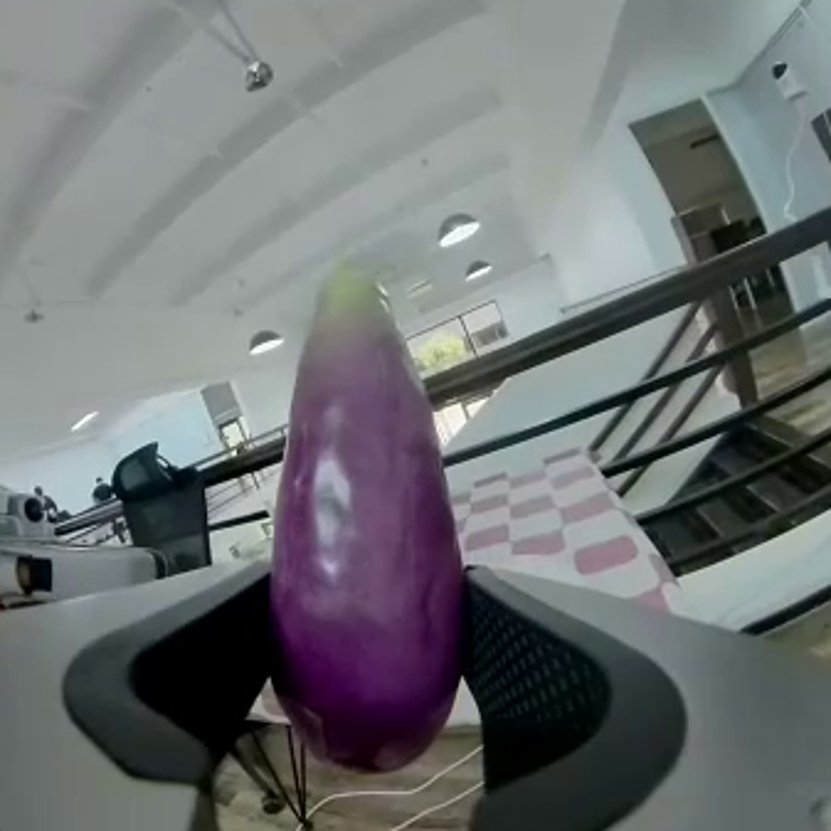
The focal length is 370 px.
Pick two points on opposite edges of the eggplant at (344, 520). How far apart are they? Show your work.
Actual span ≈ 4.3 cm
Endpoints: (277, 520), (452, 520)
Span in the image = 452 − 277 = 175 px
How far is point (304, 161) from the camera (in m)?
3.721
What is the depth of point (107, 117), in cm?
202.2
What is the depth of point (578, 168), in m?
2.997
